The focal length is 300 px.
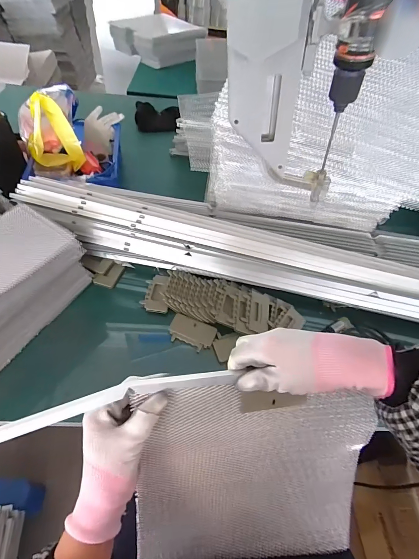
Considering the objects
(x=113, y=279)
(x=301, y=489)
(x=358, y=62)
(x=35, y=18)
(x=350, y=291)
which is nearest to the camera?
(x=358, y=62)

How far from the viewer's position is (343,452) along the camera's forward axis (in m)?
0.448

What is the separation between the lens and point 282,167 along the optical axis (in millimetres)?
348

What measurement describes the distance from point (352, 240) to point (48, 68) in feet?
5.932

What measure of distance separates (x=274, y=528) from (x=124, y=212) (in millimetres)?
567

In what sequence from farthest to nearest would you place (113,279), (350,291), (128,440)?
(113,279) → (350,291) → (128,440)

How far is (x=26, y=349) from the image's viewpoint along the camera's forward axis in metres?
0.535

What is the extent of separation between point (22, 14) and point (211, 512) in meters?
2.474

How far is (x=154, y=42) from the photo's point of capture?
4.006ft

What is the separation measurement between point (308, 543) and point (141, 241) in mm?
556

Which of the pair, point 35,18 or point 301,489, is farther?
point 35,18

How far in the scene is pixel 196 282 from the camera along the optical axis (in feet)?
1.993

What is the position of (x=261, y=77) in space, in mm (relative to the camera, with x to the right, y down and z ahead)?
(48, -187, 280)

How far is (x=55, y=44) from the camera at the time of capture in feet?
6.003

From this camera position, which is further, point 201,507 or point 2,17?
point 2,17

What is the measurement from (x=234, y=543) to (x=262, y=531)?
0.045 m

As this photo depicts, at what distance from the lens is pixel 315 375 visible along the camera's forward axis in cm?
29.5

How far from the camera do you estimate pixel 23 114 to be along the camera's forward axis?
0.719 meters

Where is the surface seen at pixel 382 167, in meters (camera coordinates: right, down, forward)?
(0.265, -0.172, 0.465)

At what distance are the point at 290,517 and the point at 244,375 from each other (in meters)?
0.301

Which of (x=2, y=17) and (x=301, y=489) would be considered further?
(x=2, y=17)

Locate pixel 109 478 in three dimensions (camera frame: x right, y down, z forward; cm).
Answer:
(-9.8, 19.4, 29.6)

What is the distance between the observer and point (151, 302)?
58.8 centimetres
